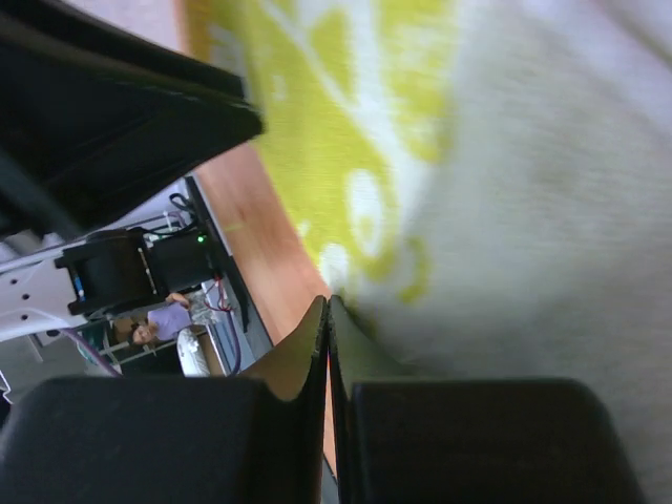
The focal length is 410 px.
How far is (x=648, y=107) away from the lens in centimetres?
4.9

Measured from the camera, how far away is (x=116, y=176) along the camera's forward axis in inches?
6.04

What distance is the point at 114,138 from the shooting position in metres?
0.14

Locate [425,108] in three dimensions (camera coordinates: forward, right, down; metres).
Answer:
(0.082, 0.019, -0.029)

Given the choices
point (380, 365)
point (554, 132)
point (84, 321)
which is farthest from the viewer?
point (84, 321)

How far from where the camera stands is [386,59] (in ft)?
0.29

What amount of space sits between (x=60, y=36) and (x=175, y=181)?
65 mm

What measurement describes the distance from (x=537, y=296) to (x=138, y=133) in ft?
0.46

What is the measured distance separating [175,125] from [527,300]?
13.3 cm

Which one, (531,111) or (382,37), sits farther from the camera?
(382,37)

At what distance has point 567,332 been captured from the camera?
6.8 centimetres

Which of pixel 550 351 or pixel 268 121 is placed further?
pixel 268 121

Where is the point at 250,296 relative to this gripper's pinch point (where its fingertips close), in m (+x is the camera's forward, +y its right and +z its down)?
(0.256, -0.079, 0.026)

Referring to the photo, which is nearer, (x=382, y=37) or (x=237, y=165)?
(x=382, y=37)

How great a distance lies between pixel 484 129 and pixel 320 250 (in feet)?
0.29

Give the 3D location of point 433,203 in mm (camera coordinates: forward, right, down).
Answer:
(89, 22, -10)

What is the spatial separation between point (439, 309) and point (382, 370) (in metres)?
0.03

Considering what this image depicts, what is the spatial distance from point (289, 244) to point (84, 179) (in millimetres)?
100

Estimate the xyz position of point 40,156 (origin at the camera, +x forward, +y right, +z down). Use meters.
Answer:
(0.136, -0.099, -0.032)

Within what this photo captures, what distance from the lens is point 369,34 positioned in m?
0.09

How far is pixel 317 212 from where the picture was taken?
0.478 feet

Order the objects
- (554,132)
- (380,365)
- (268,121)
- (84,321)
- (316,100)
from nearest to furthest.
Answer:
(554,132), (380,365), (316,100), (268,121), (84,321)

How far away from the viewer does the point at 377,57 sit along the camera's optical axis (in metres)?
0.09

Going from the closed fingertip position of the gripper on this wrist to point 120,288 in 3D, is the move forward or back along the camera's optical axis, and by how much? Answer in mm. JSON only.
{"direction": "forward", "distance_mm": 250}

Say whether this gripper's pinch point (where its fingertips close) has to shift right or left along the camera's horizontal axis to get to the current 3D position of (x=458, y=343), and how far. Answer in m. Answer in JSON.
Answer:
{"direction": "right", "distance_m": 0.031}

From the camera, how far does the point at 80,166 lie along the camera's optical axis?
14.4 cm

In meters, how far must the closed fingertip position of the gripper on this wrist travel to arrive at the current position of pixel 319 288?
0.04
